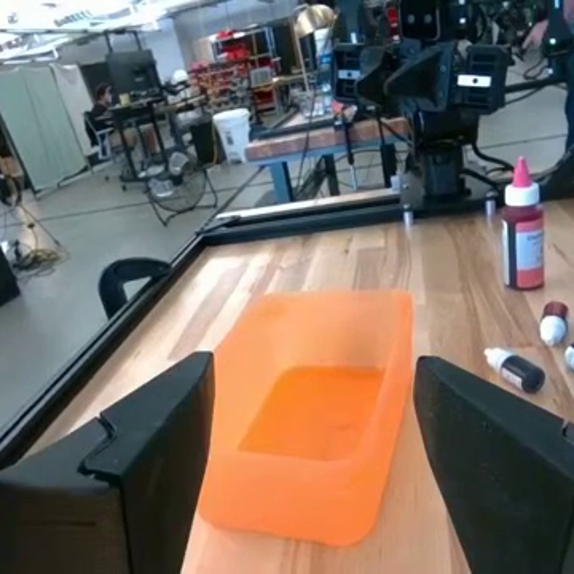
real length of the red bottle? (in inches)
4.7

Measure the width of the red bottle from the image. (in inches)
1.3

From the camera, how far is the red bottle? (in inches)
17.8

